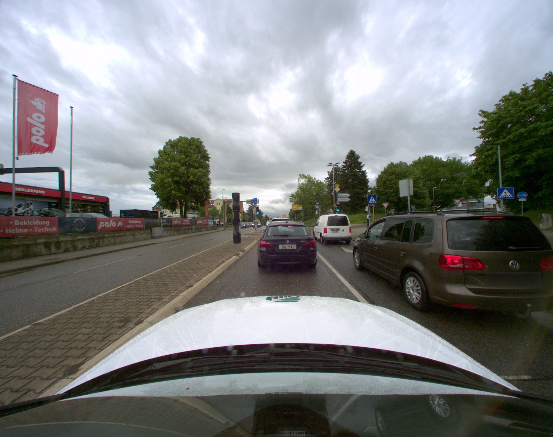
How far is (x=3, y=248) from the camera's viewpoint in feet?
30.5

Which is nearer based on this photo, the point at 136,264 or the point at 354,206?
the point at 136,264

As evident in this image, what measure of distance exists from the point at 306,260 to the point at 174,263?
5020 mm

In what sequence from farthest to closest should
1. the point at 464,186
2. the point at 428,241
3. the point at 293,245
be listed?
1. the point at 464,186
2. the point at 293,245
3. the point at 428,241

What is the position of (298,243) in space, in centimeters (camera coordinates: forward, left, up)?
(572, -51, -71)

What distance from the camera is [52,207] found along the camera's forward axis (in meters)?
26.8

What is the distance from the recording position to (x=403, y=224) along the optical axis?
13.1 feet

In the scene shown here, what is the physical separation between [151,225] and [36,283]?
16.0m

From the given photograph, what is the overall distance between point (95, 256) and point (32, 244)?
2.68m

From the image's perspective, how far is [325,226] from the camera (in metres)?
12.1

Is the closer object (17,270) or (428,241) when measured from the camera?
(428,241)

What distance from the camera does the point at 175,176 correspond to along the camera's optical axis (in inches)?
1385

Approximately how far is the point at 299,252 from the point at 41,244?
13.9m

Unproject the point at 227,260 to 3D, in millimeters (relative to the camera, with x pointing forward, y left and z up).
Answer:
(7156, 1842, -1480)

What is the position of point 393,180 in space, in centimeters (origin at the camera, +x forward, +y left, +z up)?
(5005, -2736, 874)

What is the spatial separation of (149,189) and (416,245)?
141ft

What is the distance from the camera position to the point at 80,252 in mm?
12117

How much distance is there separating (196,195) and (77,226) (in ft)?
84.6

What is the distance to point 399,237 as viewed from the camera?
13.1 ft

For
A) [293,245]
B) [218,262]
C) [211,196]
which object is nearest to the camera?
[293,245]

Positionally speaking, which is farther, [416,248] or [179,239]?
[179,239]

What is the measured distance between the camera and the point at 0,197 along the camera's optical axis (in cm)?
2181

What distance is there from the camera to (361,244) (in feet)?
18.9
